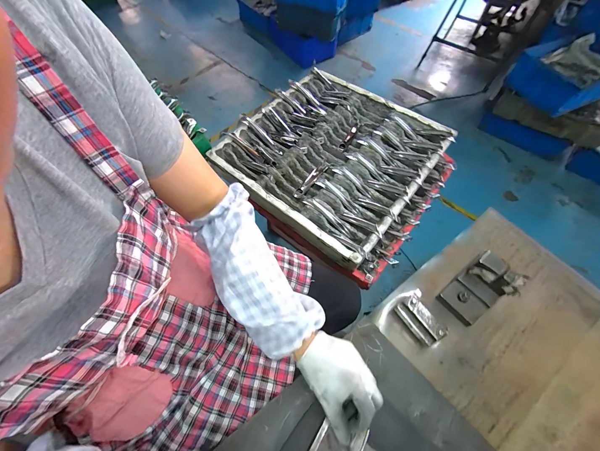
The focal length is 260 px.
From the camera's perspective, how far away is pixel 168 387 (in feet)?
1.223

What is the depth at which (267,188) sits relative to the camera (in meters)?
0.732

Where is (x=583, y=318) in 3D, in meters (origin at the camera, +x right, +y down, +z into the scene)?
(0.474, 0.155, 0.430)

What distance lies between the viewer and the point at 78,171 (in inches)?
8.19

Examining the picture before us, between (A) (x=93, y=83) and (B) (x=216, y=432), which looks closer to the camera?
(A) (x=93, y=83)

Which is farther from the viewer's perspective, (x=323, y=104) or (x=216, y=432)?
(x=323, y=104)

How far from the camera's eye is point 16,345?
0.188m

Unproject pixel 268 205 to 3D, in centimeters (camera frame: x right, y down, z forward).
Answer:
(-8.7, -5.4, 71.6)

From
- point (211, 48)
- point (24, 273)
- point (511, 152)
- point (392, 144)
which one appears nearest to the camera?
point (24, 273)

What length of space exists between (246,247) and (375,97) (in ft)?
2.493

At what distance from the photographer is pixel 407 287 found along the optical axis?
45.5cm

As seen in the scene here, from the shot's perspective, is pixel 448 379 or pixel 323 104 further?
pixel 323 104

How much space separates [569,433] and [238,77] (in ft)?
7.533

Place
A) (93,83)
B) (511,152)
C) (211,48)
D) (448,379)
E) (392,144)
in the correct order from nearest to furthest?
(93,83) → (448,379) → (392,144) → (511,152) → (211,48)

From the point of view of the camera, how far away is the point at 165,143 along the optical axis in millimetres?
277

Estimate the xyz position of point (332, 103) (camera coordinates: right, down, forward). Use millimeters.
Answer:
(110, -418, 883)

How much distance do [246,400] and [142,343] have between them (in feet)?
0.625

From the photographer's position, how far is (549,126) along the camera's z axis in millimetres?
1320

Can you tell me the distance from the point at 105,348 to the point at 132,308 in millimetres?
38

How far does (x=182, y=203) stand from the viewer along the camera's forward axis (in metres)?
0.356

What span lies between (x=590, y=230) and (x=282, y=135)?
1.641m

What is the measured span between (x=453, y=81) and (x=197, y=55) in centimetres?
204.9

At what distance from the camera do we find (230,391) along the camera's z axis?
1.339ft
